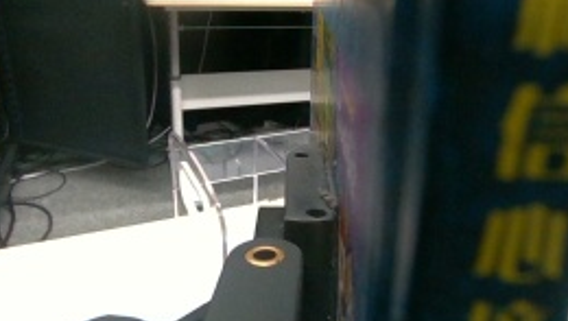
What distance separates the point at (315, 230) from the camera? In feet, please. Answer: It's roughly 0.3 feet from the lens.
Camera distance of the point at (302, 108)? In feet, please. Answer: It's roughly 7.9 feet from the lens.
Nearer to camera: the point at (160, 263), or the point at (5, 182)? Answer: Going with the point at (160, 263).
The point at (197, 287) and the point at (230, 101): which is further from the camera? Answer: That would be the point at (230, 101).
